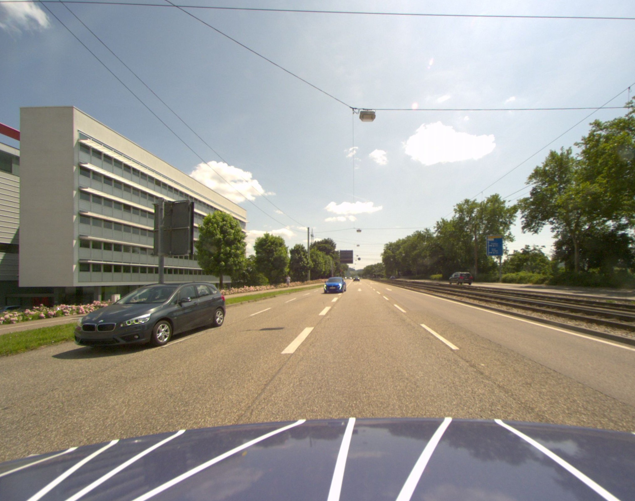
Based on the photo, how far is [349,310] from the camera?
43.6 feet

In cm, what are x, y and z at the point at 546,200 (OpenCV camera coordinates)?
(2663, -579, 3029)

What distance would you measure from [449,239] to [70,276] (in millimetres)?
61632

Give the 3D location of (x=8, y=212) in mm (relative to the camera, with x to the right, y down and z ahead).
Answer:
(-48226, -5527, 52618)

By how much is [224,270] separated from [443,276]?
61.6 meters

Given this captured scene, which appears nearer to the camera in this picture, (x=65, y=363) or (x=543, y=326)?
(x=65, y=363)

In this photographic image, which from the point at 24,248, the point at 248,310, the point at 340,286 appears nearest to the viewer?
the point at 248,310

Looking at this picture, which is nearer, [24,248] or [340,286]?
[340,286]

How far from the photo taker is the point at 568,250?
32.6 m

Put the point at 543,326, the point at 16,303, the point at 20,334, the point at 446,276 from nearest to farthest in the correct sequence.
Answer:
the point at 543,326, the point at 20,334, the point at 16,303, the point at 446,276

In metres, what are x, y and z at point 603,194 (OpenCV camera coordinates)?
(21.98, -4.37, 19.60)

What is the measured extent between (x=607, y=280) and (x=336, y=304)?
2782cm

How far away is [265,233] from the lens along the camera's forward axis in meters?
41.2

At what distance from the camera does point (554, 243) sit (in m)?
33.2

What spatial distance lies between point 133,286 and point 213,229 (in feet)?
116

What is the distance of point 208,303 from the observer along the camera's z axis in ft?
31.2

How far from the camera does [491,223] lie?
49.9 metres

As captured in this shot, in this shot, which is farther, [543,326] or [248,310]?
[248,310]

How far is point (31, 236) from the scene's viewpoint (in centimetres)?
4482

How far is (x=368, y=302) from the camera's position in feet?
54.2

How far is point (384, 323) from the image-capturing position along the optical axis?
9.26m

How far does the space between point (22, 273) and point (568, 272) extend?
81.1m

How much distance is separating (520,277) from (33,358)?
4702cm
